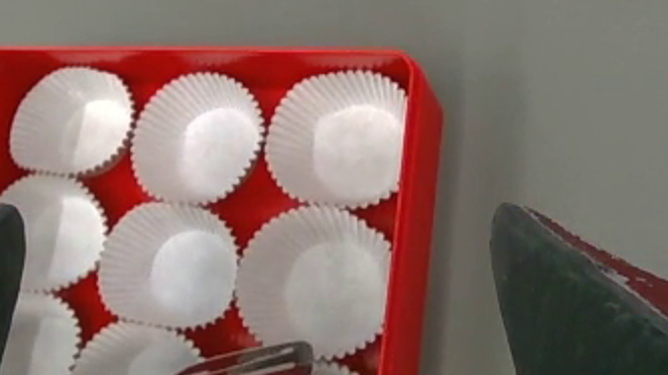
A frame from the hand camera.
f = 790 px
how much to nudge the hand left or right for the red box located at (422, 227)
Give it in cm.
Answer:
right 7.2 centimetres
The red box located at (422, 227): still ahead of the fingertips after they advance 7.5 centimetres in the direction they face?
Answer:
yep
